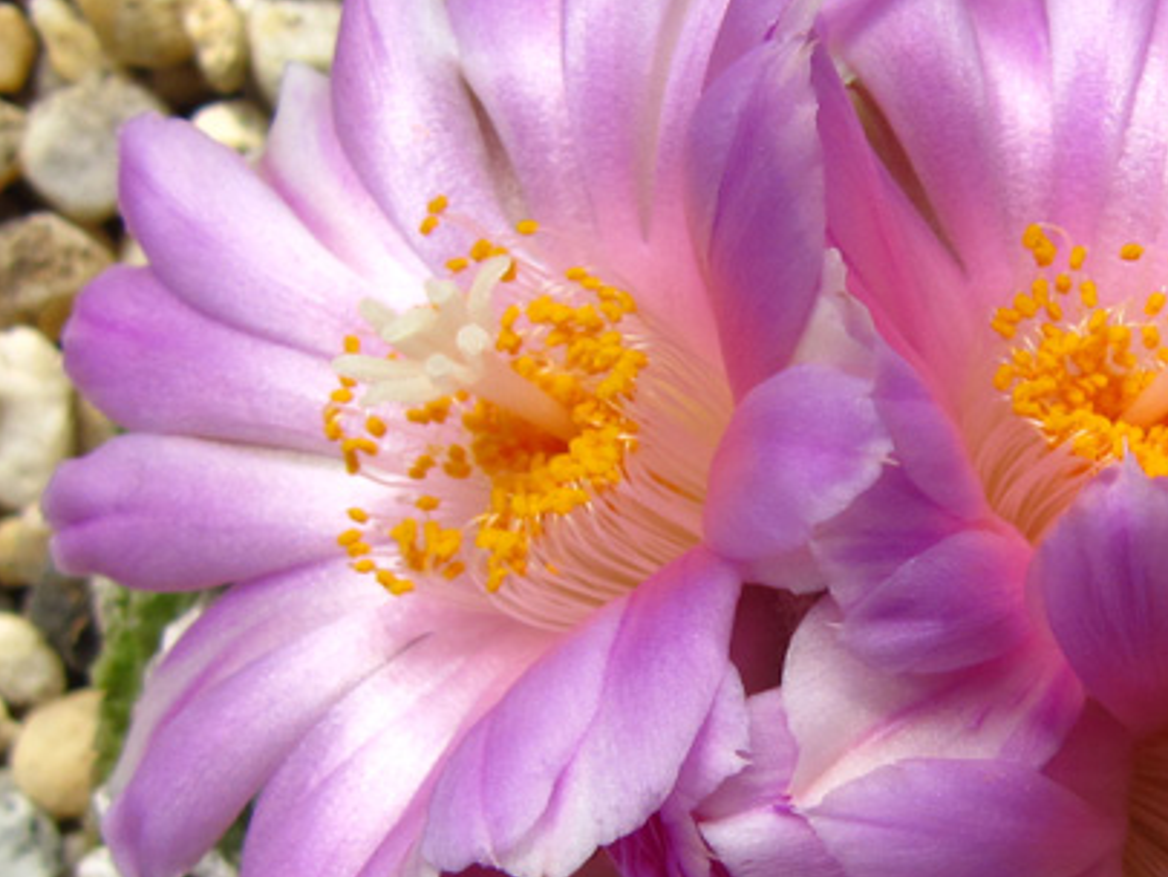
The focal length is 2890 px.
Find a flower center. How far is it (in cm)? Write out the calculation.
Position in the image: (520, 434)
Edges: (338, 359), (699, 509)
Apparent size = √((699 − 338)² + (509 − 359)²) = 391 px
Physical size ≈ 1.7 cm
Depth = focal length × physical size ÷ apparent size = 2890 × 1.7 ÷ 391 = 12.6 cm
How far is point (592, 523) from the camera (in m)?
0.12
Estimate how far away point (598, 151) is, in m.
0.12
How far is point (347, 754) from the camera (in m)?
0.12
